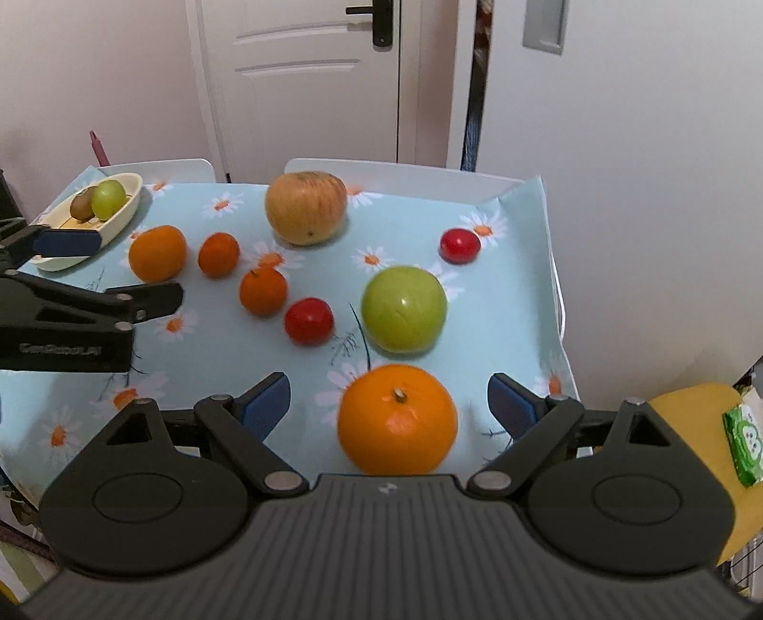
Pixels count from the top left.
If the green apple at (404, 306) is tapped gently on its left side as the camera sees it, so it shifts a bit, are the green fruit at (109, 197) and the green apple further apart or closer together afterwards?
Options: closer together | further apart
further apart
Turn the image a quarter turn anticlockwise: which of the green apple or the green fruit at (109, 197) is then nearer the right-hand edge?
Options: the green apple | the green fruit
the green apple
Which side of the image has the green fruit at (109, 197) in it, right or left?
Options: left | right
left
If y counts upward from the bottom of the image, does min(y of the green fruit at (109, 197), y of the green apple) equal the y of the green fruit at (109, 197)?
Options: no | yes
no
If an editor dragged the two together until they overlapped, respecting occlusion by depth, which of the green fruit at (109, 197) or the green apple would get covered?
Options: the green apple | the green fruit
the green fruit
